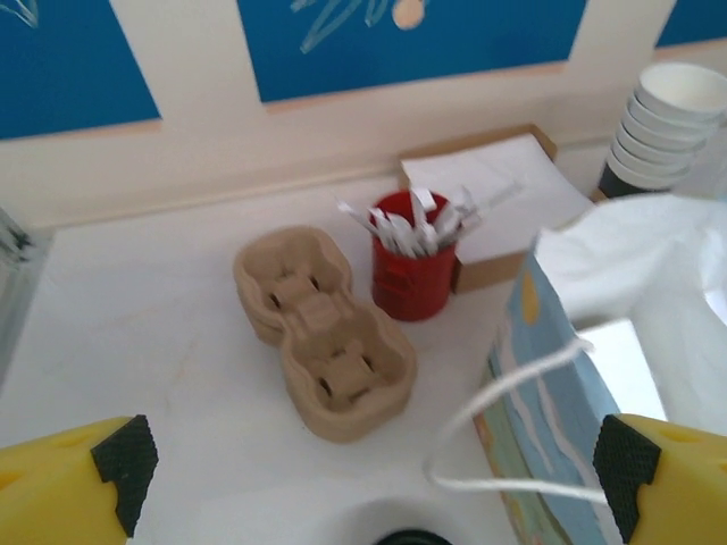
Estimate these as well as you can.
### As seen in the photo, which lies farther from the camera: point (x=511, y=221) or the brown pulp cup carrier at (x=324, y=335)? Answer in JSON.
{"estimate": "point (x=511, y=221)"}

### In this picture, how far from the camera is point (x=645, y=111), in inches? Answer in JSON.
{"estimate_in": 17.6}

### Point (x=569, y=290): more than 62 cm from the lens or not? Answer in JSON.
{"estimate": false}

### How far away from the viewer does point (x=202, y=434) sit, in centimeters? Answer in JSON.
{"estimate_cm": 43.6}

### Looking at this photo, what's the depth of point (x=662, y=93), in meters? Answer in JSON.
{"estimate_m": 0.450}

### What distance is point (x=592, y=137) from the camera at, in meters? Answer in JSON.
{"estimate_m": 0.716}

